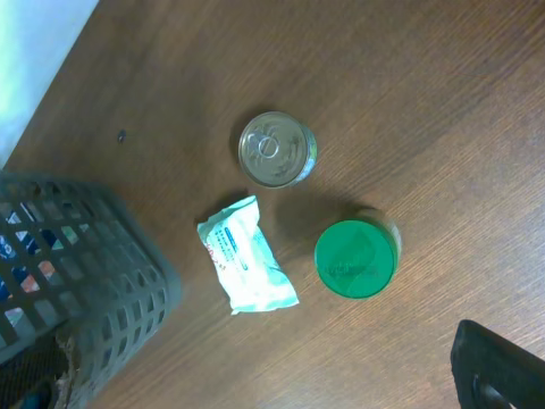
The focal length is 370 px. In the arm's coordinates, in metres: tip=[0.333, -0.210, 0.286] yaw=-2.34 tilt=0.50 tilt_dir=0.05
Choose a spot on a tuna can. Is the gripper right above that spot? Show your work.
Tuna can: pixel (277, 143)
Spot straight below the gripper: (371, 224)
Error right in the image ≈ -0.098 m
Error up in the image ≈ 0.069 m
Image right, in the arm's axes = (cos(yaw), sin(yaw)) = (cos(-2.34), sin(-2.34)) = (-0.696, -0.718)
Image up, in the arm's axes = (-sin(yaw), cos(yaw)) = (0.718, -0.696)
Move = error right · image right + error up · image up = -0.098 · (-0.696, -0.718) + 0.069 · (0.718, -0.696) = (0.118, 0.022) m
Target = tip + move = (0.333, -0.210) + (0.118, 0.022) = (0.451, -0.188) m
Distance to move = √(0.118² + 0.022²) = 0.120 m
Lined up (within 0.02 m)? 0.120 ≥ 0.02, so no
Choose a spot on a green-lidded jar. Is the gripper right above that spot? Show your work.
Green-lidded jar: pixel (358, 250)
Spot straight below the gripper: (371, 224)
Error right in the image ≈ -0.009 m
Error up in the image ≈ -0.021 m
Image right, in the arm's axes = (cos(yaw), sin(yaw)) = (cos(-2.34), sin(-2.34)) = (-0.696, -0.718)
Image up, in the arm's axes = (-sin(yaw), cos(yaw)) = (0.718, -0.696)
Move = error right · image right + error up · image up = -0.009 · (-0.696, -0.718) + (-0.021) · (0.718, -0.696) = (-0.009, 0.021) m
Target = tip + move = (0.333, -0.210) + (-0.009, 0.021) = (0.324, -0.189) m
Distance to move = √((-0.009)² + 0.021²) = 0.023 m
Lined up (within 0.02 m)? 0.023 ≥ 0.02, so no
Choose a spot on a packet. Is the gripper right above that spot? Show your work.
Packet: pixel (252, 278)
Spot straight below the gripper: (371, 224)
Error right in the image ≈ -0.122 m
Error up in the image ≈ -0.069 m
Image right, in the arm's axes = (cos(yaw), sin(yaw)) = (cos(-2.34), sin(-2.34)) = (-0.696, -0.718)
Image up, in the arm's axes = (-sin(yaw), cos(yaw)) = (0.718, -0.696)
Move = error right · image right + error up · image up = -0.122 · (-0.696, -0.718) + (-0.069) · (0.718, -0.696) = (0.035, 0.136) m
Target = tip + move = (0.333, -0.210) + (0.035, 0.136) = (0.368, -0.074) m
Distance to move = √(0.035² + 0.136²) = 0.140 m
Lined up (within 0.02 m)? 0.140 ≥ 0.02, so no
